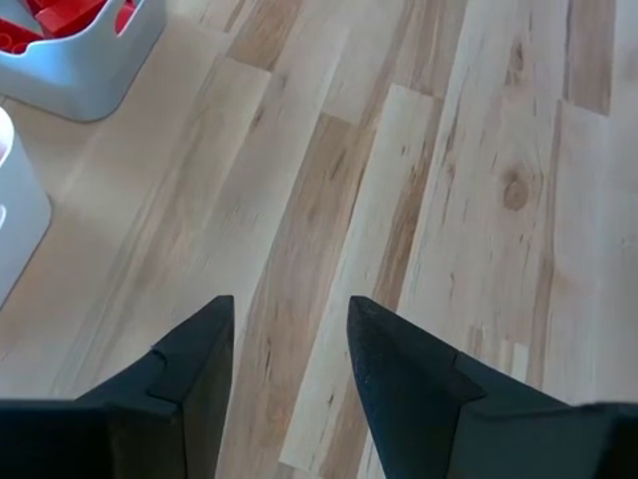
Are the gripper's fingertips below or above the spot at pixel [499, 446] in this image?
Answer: Above
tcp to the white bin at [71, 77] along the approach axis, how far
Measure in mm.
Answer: Approximately 166 mm
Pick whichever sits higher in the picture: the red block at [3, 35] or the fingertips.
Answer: The red block at [3, 35]
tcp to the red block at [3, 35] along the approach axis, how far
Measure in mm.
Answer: Approximately 212 mm
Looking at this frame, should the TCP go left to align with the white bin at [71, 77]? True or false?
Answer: True
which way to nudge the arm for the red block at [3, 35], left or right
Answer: Left
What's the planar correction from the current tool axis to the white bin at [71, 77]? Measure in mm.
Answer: 118 mm to the left / 61 mm up
